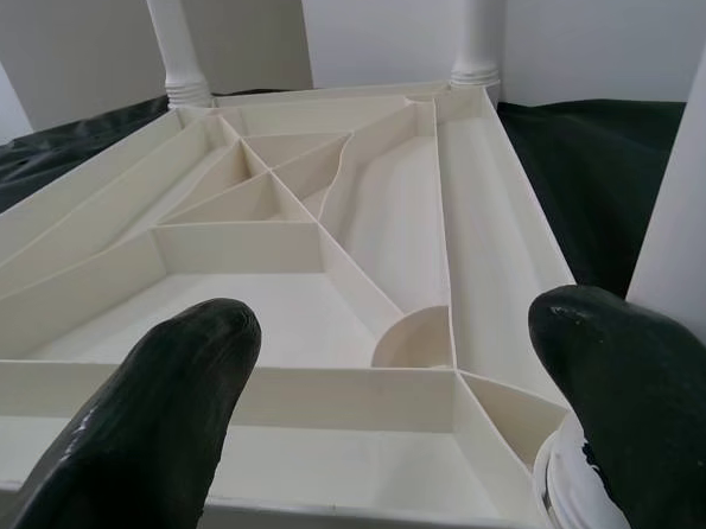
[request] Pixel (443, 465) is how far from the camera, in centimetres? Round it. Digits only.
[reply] 14
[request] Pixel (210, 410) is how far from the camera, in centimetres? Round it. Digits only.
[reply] 8
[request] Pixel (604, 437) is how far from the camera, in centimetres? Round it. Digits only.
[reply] 7
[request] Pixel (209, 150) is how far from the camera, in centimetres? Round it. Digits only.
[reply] 45
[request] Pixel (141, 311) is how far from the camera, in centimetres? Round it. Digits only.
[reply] 22
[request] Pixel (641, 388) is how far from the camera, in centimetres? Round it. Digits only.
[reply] 7
